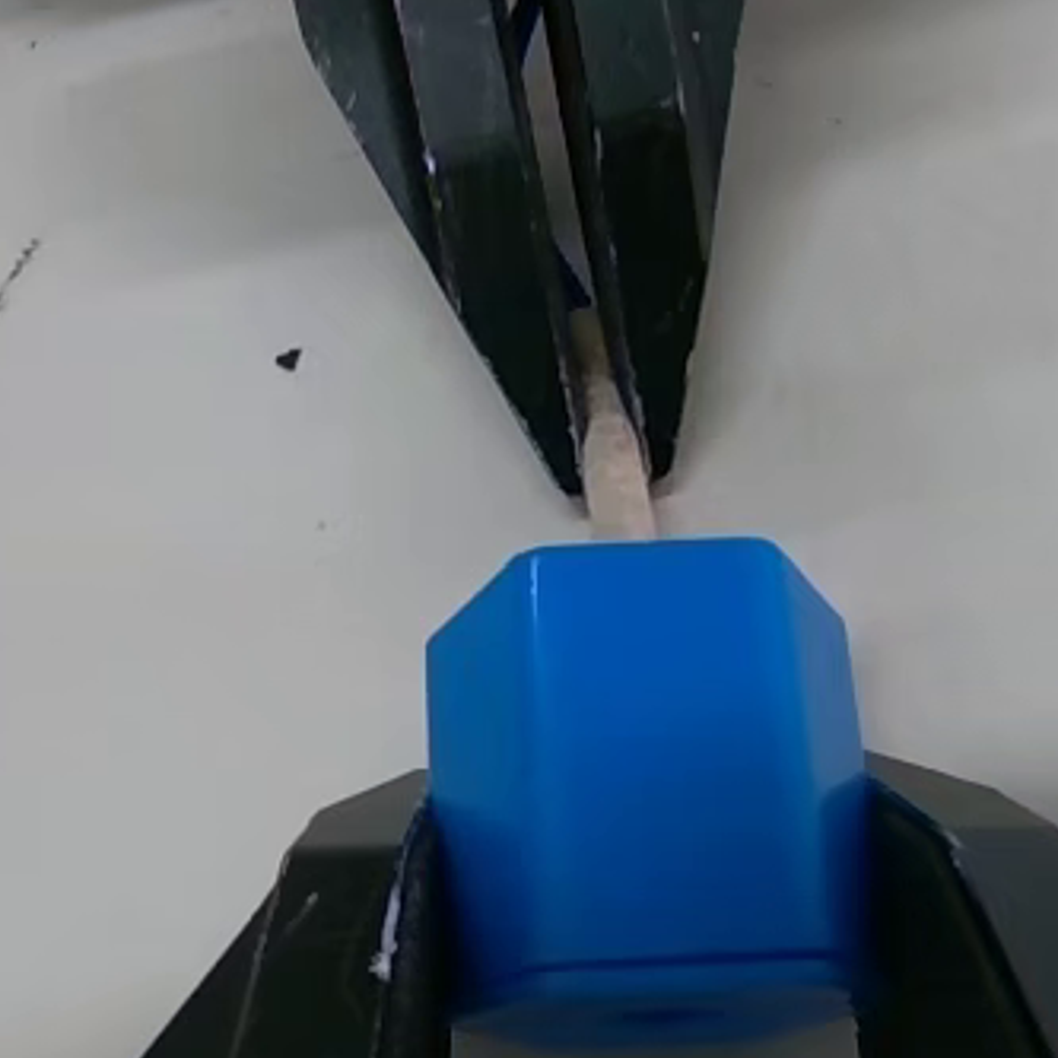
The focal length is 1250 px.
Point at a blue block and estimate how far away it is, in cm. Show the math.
Location: (643, 770)
Opposite edges: (433, 802), (865, 783)
Span in the image = sqrt((865 - 433)**2 + (802 - 783)**2) = 432 px
Actual span ~ 2.9 cm
Distance from the camera = focal length * actual span / span in the image = 1250 * 2.9 / 432 = 8.4 cm
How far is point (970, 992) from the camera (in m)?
0.067
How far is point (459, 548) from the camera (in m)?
0.110
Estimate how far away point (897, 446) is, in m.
0.108
